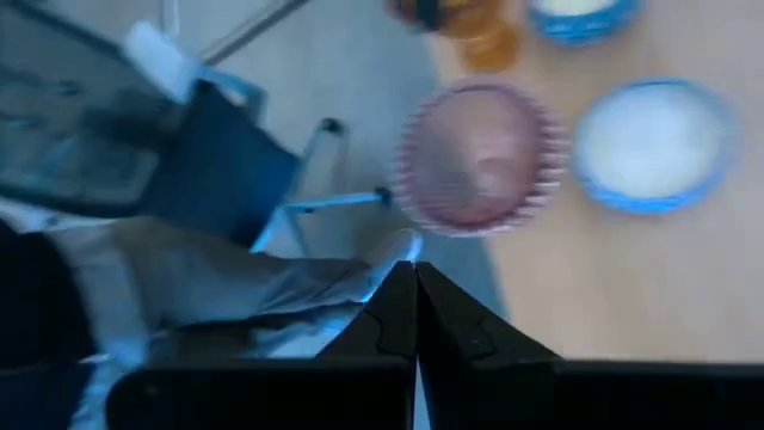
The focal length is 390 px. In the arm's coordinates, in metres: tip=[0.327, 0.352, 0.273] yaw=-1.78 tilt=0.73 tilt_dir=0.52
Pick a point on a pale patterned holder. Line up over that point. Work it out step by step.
Pale patterned holder: at (481, 155)
Spot straight below the gripper: (518, 279)
Gap right in the picture ≈ 0.002 m
Gap up in the picture ≈ 0.053 m
Picture right, in the arm's axes = (cos(yaw), sin(yaw)) = (cos(-1.78), sin(-1.78)) = (-0.208, -0.978)
Picture up, in the arm's axes = (-sin(yaw), cos(yaw)) = (0.978, -0.208)
Move = gap right × picture right + gap up × picture up = 0.002 × (-0.208, -0.978) + 0.053 × (0.978, -0.208) = (0.051, -0.013) m
Goal = tip + move = (0.327, 0.352) + (0.051, -0.013) = (0.378, 0.339) m
Length of the move = √(0.051² + (-0.013)²) = 0.053 m
Lined up to begin with (within 0.02 m)? 0.053 ≥ 0.02, so no
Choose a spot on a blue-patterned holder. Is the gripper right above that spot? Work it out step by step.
Blue-patterned holder: at (579, 30)
Spot straight below the gripper: (518, 279)
Gap right in the picture ≈ 0.043 m
Gap up in the picture ≈ 0.132 m
Picture right, in the arm's axes = (cos(yaw), sin(yaw)) = (cos(-1.78), sin(-1.78)) = (-0.208, -0.978)
Picture up, in the arm's axes = (-sin(yaw), cos(yaw)) = (0.978, -0.208)
Move = gap right × picture right + gap up × picture up = 0.043 × (-0.208, -0.978) + 0.132 × (0.978, -0.208) = (0.120, -0.070) m
Goal = tip + move = (0.327, 0.352) + (0.120, -0.070) = (0.447, 0.282) m
Length of the move = √(0.120² + (-0.070)²) = 0.139 m
Lined up (within 0.02 m)? 0.139 ≥ 0.02, so no
